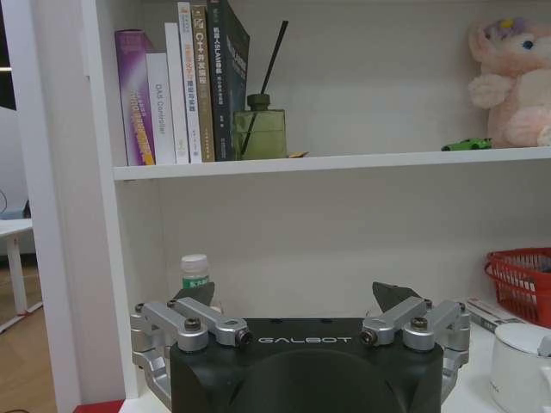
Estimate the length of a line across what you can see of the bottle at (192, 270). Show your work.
Real size ≈ 3.9 cm
Edge pixels: (183, 272), (208, 269)
Size in pixels = √((208 - 183)² + (272 - 269)²) = 25 px
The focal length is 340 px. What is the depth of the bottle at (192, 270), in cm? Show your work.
Depth = focal length · real size / size in pixels = 340 · 3.9 / 25 = 53.0 cm
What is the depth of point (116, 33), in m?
0.502
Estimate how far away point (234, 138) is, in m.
0.590
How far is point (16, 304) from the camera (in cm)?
274.6
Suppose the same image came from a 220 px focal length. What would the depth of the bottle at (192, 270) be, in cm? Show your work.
Depth = focal length · real size / size in pixels = 220 · 3.9 / 25 = 34.3 cm
